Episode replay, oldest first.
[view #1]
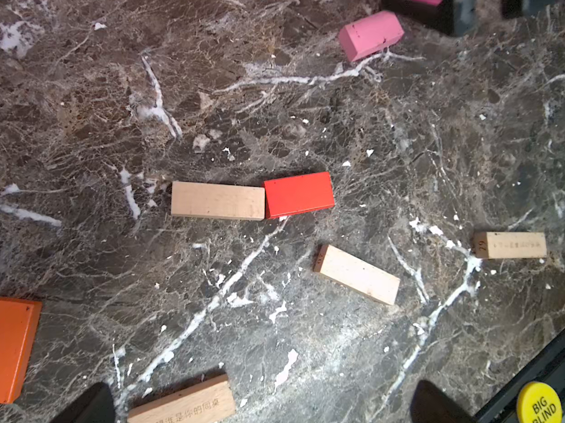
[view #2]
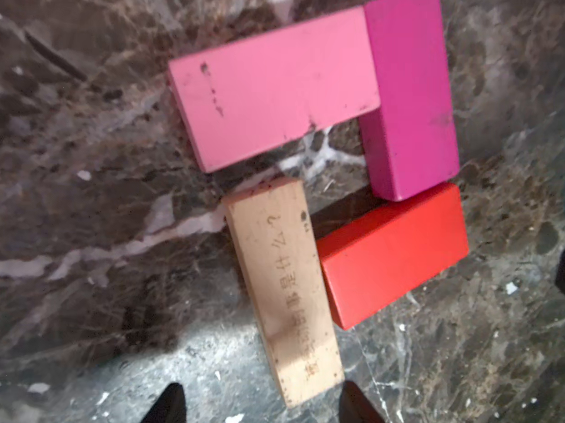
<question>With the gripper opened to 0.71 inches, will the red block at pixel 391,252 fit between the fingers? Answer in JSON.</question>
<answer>{"answer": false}</answer>
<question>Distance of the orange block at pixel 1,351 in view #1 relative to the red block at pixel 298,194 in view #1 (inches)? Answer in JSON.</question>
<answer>{"answer_in": 9.3}</answer>
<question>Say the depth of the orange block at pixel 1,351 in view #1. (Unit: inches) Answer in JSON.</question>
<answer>{"answer_in": 7.9}</answer>
